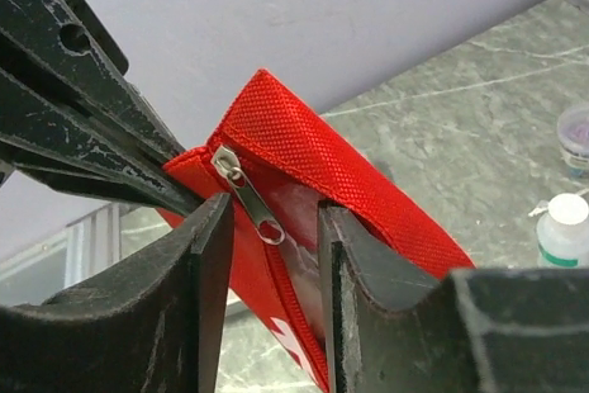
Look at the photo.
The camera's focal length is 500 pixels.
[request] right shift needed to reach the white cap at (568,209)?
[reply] Yes
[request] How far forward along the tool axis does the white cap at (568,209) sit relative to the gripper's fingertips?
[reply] Approx. 5.0 inches
